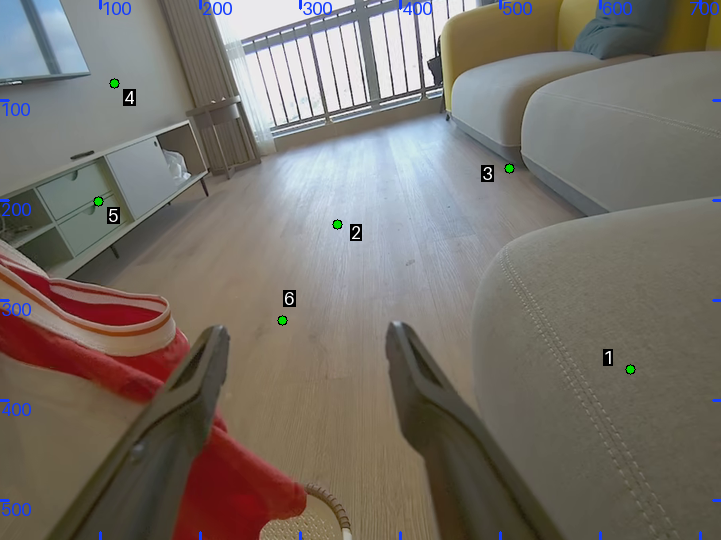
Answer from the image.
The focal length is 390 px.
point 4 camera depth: 2.25 m.
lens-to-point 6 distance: 1.07 m.
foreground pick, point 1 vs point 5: Point 1.
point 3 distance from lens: 1.78 m.
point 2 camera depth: 1.64 m.
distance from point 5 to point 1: 1.89 m.
